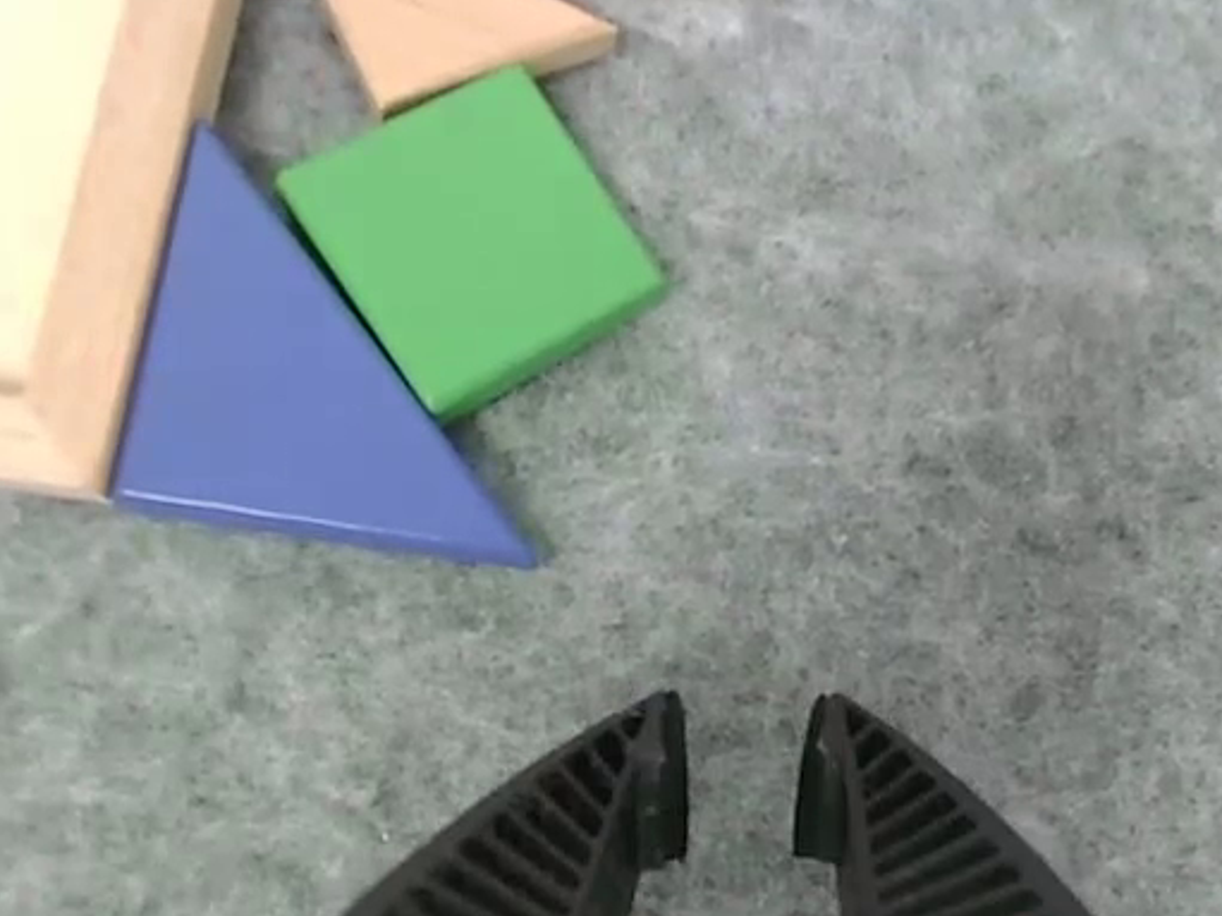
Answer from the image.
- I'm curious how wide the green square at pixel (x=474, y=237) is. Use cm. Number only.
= 3.5
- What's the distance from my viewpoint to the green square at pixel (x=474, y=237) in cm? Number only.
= 13.7
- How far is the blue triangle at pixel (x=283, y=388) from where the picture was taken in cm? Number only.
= 12.8
